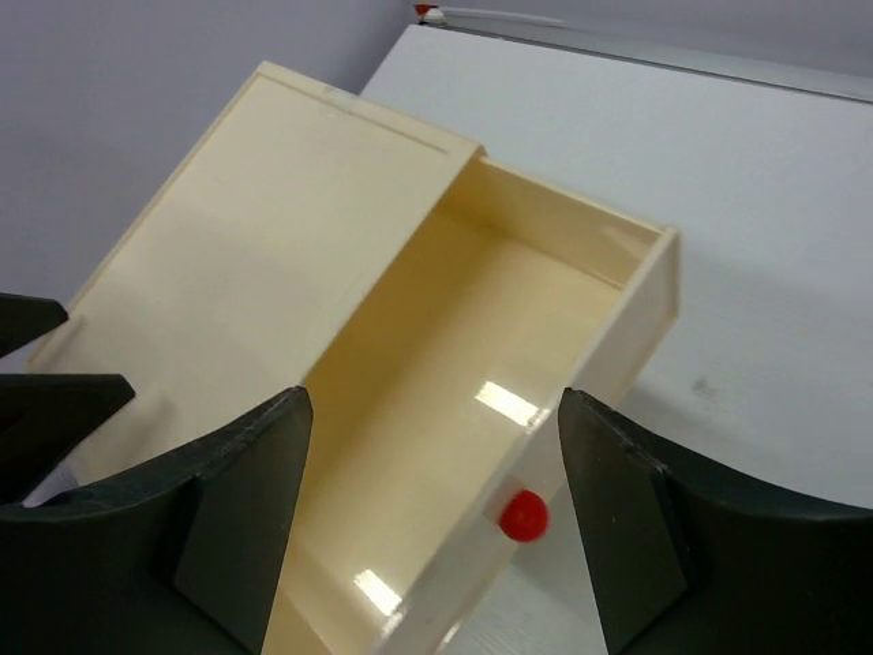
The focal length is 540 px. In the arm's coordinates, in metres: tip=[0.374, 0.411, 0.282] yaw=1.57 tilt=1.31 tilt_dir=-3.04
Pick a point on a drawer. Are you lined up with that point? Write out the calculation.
Drawer: pixel (450, 356)
Spot straight below the gripper: (584, 504)
Error right in the image ≈ -0.035 m
Error up in the image ≈ 0.058 m
Image right, in the arm's axes = (cos(yaw), sin(yaw)) = (cos(1.57), sin(1.57)) = (0.001, 1.000)
Image up, in the arm's axes = (-sin(yaw), cos(yaw)) = (-1.000, 0.001)
Move = error right · image right + error up · image up = -0.035 · (0.001, 1.000) + 0.058 · (-1.000, 0.001) = (-0.058, -0.035) m
Goal = tip + move = (0.374, 0.411) + (-0.058, -0.035) = (0.316, 0.376) m
Length of the move = √((-0.058)² + (-0.035)²) = 0.068 m
Lined up (within 0.02 m)? 0.068 ≥ 0.02, so no
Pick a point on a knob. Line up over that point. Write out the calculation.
Knob: pixel (524, 515)
Spot straight below the gripper: (584, 504)
Error right in the image ≈ 0.005 m, ignoring height (the point only appears left of the landing spot because of the viewpoint)
Error up in the image ≈ -0.024 m
Image right, in the arm's axes = (cos(yaw), sin(yaw)) = (cos(1.57), sin(1.57)) = (0.001, 1.000)
Image up, in the arm's axes = (-sin(yaw), cos(yaw)) = (-1.000, 0.001)
Move = error right · image right + error up · image up = 0.005 · (0.001, 1.000) + (-0.024) · (-1.000, 0.001) = (0.024, 0.005) m
Goal = tip + move = (0.374, 0.411) + (0.024, 0.005) = (0.398, 0.416) m
Length of the move = √(0.024² + 0.005²) = 0.025 m
Lined up before the move (within 0.02 m)? 0.025 ≥ 0.02, so no
